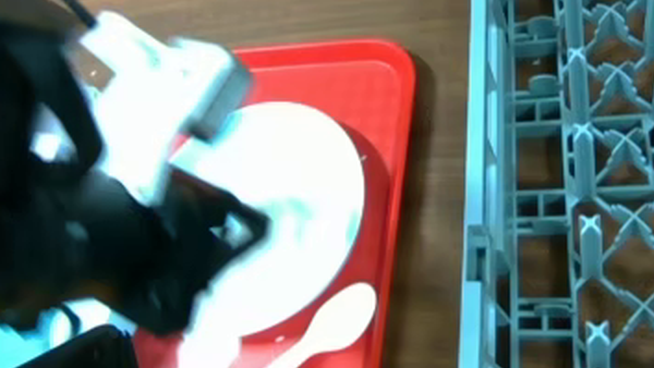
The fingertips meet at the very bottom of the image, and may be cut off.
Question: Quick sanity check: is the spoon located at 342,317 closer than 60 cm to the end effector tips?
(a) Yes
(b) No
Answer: a

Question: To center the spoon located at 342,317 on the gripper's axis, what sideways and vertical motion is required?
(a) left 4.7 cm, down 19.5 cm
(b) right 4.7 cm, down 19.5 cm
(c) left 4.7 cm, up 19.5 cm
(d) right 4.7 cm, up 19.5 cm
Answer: a

